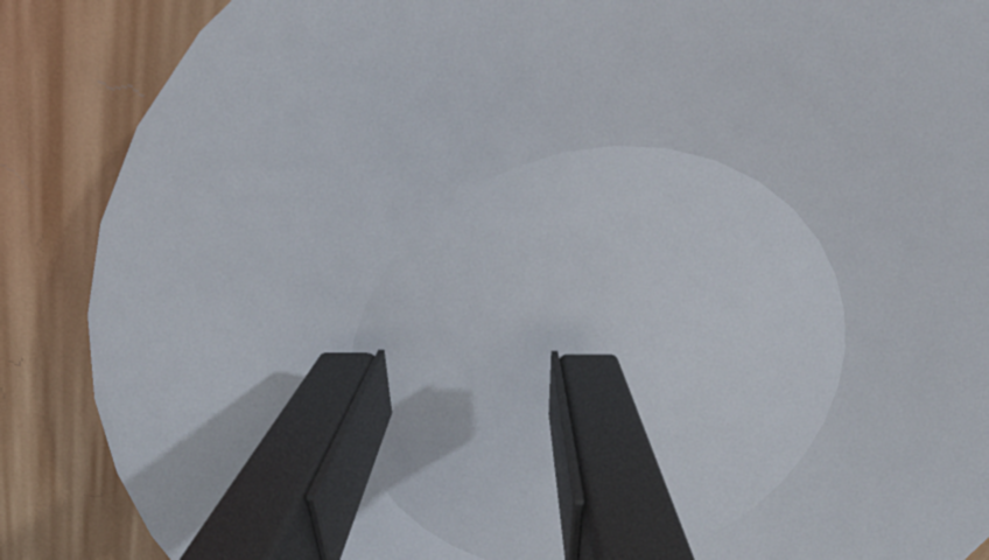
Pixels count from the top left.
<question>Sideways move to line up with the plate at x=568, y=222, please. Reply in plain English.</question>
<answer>The lateral move that lines the hand up with the plate at x=568, y=222 is 24 millimetres to the right.</answer>
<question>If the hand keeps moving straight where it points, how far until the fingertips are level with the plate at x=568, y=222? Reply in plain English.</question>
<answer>Depth-wise, along the approach, the plate at x=568, y=222 lies in front of the fingers by 20 millimetres.</answer>
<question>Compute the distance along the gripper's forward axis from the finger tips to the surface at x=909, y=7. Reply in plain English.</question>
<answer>The approach-axis offset between the TCP and the surface at x=909, y=7 is 13 millimetres.</answer>
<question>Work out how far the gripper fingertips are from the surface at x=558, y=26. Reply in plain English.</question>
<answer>The surface at x=558, y=26 lies roughly 79 millimetres from the fingertips.</answer>
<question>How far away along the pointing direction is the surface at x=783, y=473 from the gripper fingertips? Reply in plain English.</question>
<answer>The axial distance from the jaws to the surface at x=783, y=473 is 24 millimetres.</answer>
